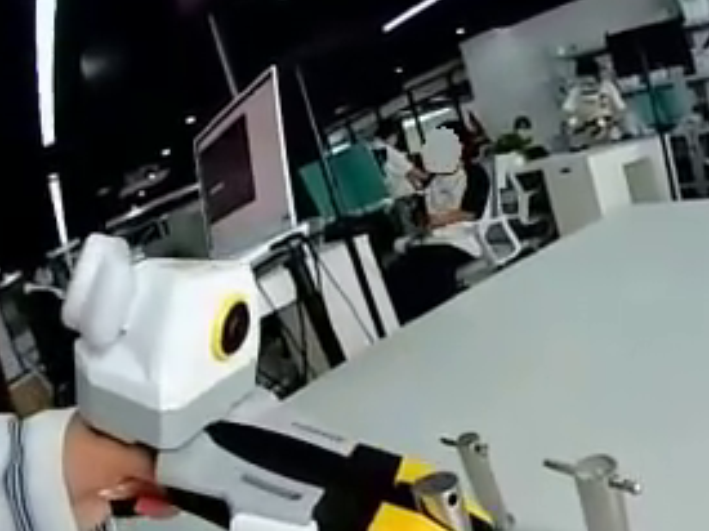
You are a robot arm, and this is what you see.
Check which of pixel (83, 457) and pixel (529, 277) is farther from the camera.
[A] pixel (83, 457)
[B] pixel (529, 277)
[B] pixel (529, 277)
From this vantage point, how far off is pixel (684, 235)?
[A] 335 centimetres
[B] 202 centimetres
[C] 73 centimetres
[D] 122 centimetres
[C] 73 centimetres
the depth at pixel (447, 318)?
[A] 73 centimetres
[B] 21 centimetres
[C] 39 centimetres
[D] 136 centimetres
[A] 73 centimetres
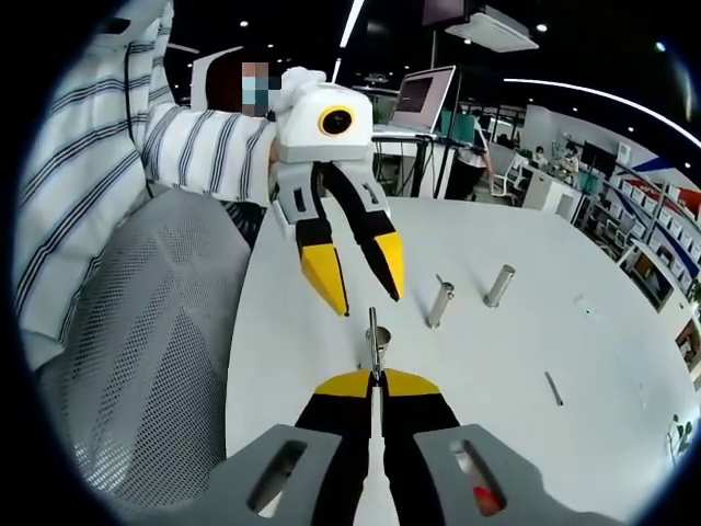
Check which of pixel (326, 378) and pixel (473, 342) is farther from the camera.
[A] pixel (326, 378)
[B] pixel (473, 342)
[B] pixel (473, 342)
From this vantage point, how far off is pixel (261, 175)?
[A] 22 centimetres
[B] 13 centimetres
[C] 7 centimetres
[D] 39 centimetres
[A] 22 centimetres
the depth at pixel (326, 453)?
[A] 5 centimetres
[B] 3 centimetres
[A] 5 centimetres
